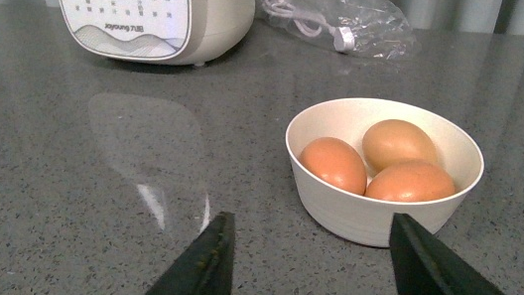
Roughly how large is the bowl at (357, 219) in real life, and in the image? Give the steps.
True span ≈ 10.5 cm
Edge pixels: (293, 172), (482, 172)
Span in pixels = 482 - 293 = 189 px
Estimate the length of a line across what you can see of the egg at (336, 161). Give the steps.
True span ≈ 4.2 cm
Edge pixels: (306, 146), (366, 177)
Span in pixels = sqrt((366 - 306)^2 + (177 - 146)^2) = 68 px
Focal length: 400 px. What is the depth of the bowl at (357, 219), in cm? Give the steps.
Depth = focal length * true span / span in pixels = 400 * 10.5 / 189 = 22.2 cm
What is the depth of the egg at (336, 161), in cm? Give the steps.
Depth = focal length * true span / span in pixels = 400 * 4.2 / 68 = 24.7 cm
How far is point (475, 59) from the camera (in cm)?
52.0
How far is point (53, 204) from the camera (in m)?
0.258
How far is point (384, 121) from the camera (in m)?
0.277
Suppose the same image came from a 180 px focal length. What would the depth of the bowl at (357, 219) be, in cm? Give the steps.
Depth = focal length * true span / span in pixels = 180 * 10.5 / 189 = 10.0 cm
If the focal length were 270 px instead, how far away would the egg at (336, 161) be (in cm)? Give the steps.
Depth = focal length * true span / span in pixels = 270 * 4.2 / 68 = 16.7 cm
